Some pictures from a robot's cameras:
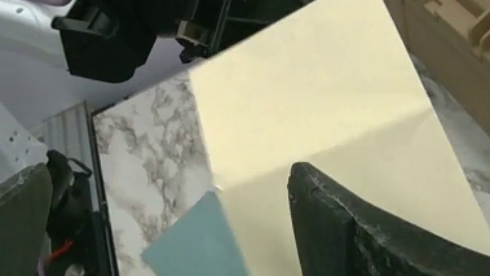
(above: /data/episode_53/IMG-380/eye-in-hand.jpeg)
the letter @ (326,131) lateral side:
right
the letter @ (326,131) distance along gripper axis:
53 mm
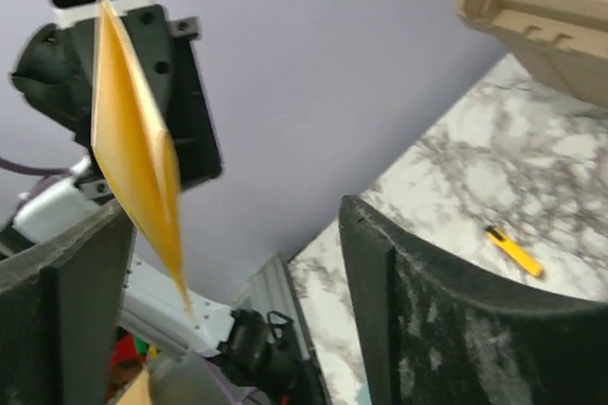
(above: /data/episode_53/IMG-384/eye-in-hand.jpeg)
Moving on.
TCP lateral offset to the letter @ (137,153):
left 26 mm
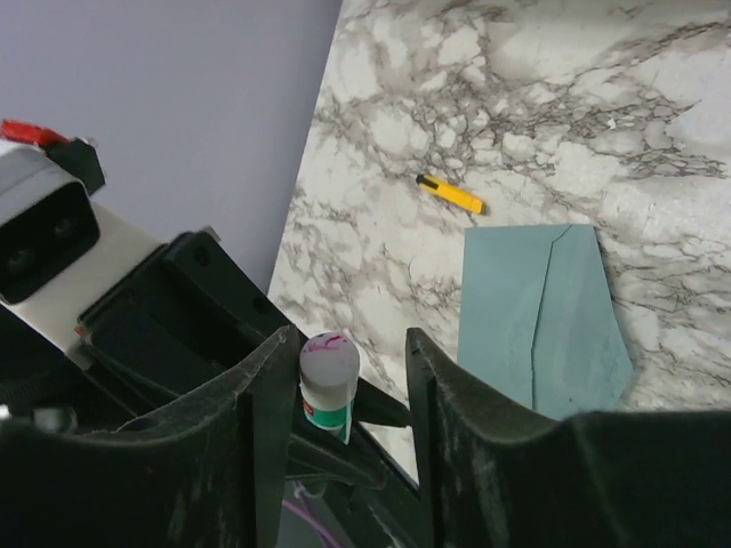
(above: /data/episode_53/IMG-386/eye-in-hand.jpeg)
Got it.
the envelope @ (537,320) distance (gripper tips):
289 mm
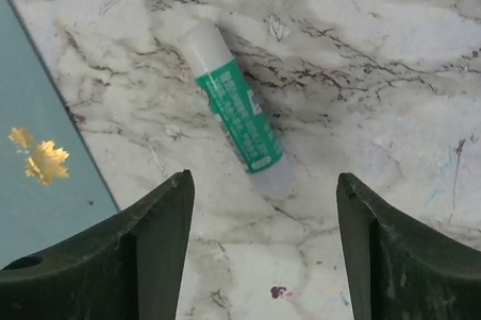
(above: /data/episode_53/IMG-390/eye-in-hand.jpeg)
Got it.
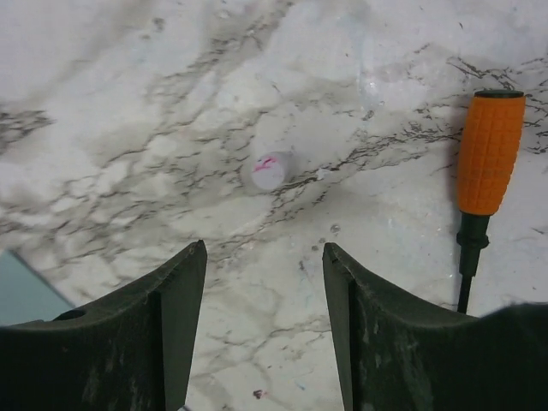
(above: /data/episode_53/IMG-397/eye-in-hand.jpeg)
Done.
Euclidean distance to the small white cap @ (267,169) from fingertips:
62 mm
